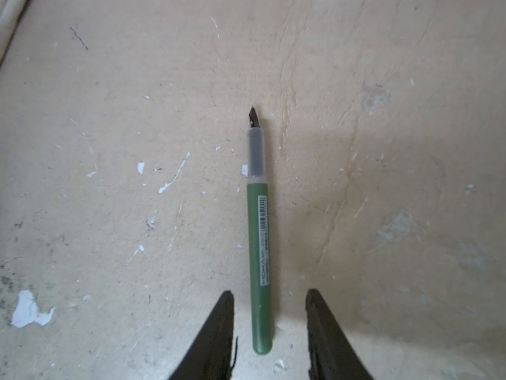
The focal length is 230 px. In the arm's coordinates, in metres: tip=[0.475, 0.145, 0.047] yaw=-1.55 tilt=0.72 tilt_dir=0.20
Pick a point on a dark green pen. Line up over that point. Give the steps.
Dark green pen: pixel (259, 253)
Going straight down, the gripper lands at: (277, 288)
Error right in the picture ≈ -0.009 m
Error up in the picture ≈ 0.017 m
Picture right, in the arm's axes = (cos(yaw), sin(yaw)) = (cos(-1.55), sin(-1.55)) = (0.021, -1.000)
Picture up, in the arm's axes = (-sin(yaw), cos(yaw)) = (1.000, 0.021)
Move = error right × picture right + error up × picture up = -0.009 × (0.021, -1.000) + 0.017 × (1.000, 0.021) = (0.017, 0.009) m
Target = tip + move = (0.475, 0.145) + (0.017, 0.009) = (0.492, 0.154) m
Distance to move = √(0.017² + 0.009²) = 0.019 m
Lined up already (within 0.02 m)? 0.019 < 0.02, so yes
